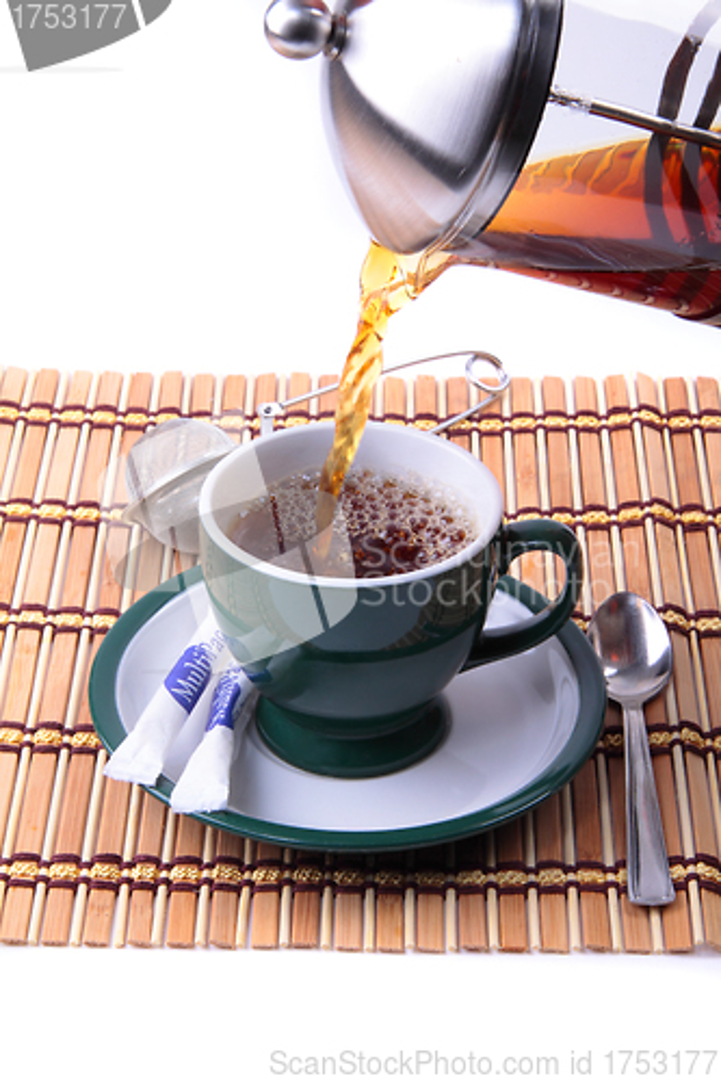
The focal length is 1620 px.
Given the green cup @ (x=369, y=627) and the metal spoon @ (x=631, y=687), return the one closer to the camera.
green cup

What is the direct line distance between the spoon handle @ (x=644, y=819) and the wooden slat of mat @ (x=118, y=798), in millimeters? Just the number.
169

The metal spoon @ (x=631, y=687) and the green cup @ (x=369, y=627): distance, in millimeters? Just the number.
120

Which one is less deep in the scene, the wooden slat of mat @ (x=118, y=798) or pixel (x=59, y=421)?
wooden slat of mat @ (x=118, y=798)

